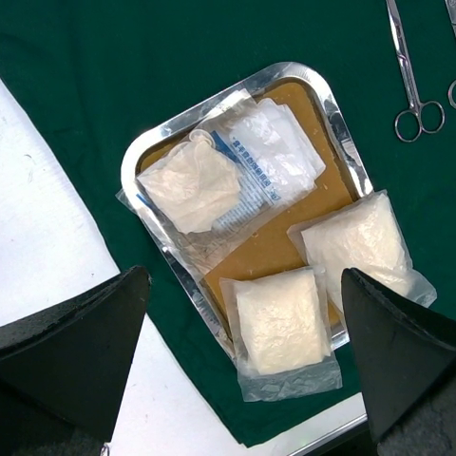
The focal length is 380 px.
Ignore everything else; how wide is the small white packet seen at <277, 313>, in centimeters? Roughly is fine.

Approximately 9 cm.

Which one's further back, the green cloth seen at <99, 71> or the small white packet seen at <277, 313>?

The small white packet.

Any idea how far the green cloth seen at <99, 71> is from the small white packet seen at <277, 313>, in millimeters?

Approximately 248 mm.

